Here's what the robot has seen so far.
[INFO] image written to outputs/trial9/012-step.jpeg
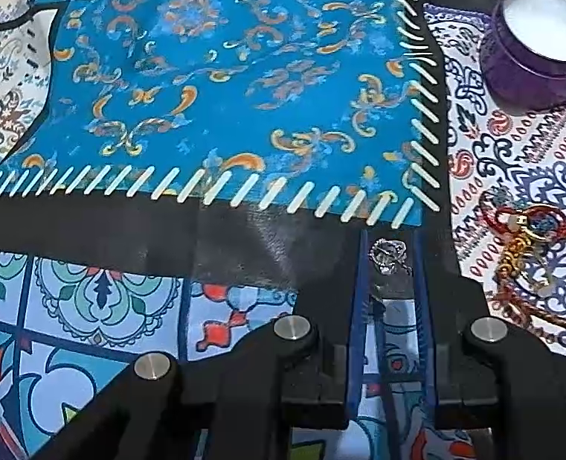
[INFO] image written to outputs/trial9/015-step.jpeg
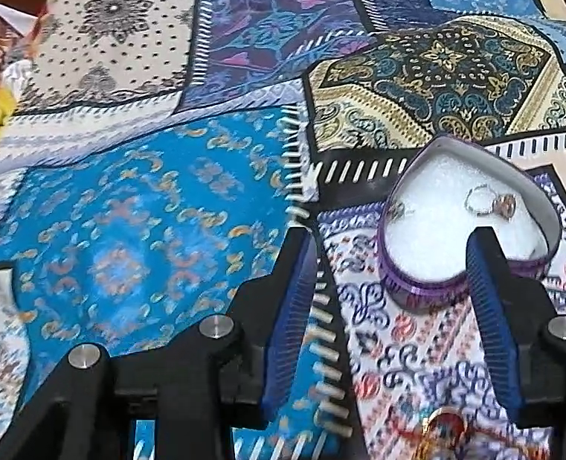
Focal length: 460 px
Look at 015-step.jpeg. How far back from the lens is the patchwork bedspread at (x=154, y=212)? ~30.1 cm
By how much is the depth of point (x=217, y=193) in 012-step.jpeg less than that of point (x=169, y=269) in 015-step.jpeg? 11.7 cm
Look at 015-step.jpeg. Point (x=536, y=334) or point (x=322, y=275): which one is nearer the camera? point (x=536, y=334)
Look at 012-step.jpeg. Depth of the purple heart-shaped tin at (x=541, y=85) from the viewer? ~18.5 cm
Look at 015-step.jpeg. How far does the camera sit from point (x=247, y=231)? ~29.2 cm
